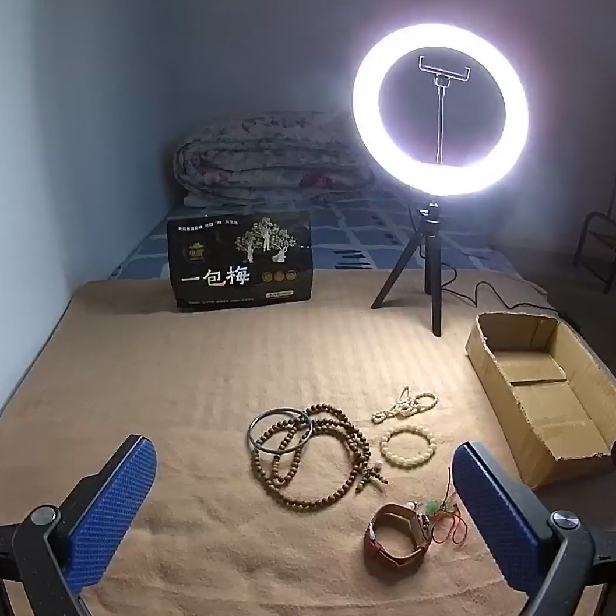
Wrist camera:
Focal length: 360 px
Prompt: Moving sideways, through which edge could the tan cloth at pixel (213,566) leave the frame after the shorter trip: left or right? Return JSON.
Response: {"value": "left"}

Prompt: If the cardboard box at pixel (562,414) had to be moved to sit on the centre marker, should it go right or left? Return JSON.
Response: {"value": "left"}

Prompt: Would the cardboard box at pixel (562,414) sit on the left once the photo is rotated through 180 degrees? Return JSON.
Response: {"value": "yes"}

